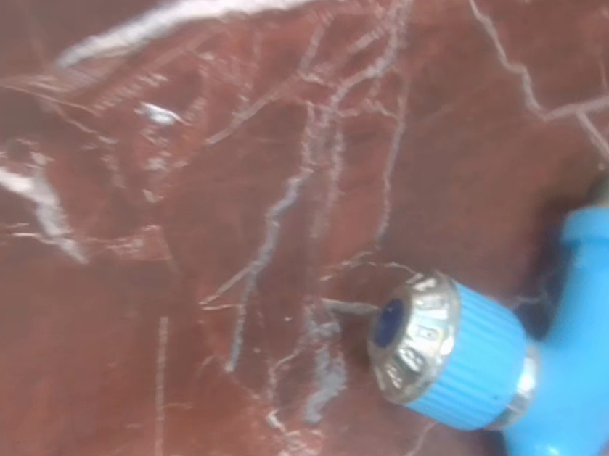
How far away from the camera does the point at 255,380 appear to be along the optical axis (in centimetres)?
16.9

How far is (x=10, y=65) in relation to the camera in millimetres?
175

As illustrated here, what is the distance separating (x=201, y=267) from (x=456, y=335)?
84 millimetres

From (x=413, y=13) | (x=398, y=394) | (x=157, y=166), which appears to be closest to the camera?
(x=398, y=394)

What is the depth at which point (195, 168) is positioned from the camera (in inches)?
7.07

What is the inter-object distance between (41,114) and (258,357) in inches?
4.67

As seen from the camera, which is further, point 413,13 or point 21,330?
point 413,13

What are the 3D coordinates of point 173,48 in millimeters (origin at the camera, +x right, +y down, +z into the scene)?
(-52, -66, 187)

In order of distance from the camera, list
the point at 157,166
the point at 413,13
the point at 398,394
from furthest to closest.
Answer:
the point at 413,13, the point at 157,166, the point at 398,394

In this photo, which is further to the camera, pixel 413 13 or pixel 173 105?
pixel 413 13

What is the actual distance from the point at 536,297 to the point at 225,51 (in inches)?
5.51

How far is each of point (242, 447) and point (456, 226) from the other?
10.5cm

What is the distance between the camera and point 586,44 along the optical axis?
0.21m

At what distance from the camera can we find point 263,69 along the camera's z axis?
0.627ft

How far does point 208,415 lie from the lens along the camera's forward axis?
16.4cm

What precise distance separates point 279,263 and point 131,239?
5.5 centimetres

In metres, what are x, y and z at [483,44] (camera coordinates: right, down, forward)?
(0.065, -0.065, 0.207)

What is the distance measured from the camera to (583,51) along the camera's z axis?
0.696 feet

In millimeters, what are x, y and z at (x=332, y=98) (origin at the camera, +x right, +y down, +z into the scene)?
(8, -46, 193)

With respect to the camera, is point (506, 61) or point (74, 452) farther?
point (506, 61)

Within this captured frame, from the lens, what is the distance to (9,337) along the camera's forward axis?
0.515 feet

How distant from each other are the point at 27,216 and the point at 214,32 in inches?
3.86

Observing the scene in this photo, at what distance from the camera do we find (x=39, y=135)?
0.17 metres
